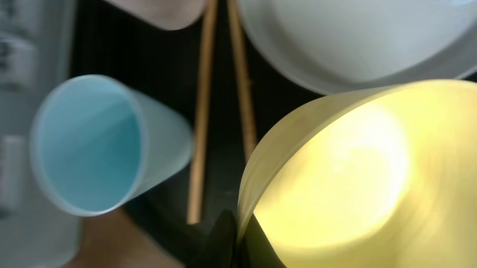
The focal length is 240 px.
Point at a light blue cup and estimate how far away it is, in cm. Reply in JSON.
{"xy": [112, 142], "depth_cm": 17.6}
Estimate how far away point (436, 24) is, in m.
0.162
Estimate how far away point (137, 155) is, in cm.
19.1
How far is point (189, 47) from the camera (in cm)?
21.0
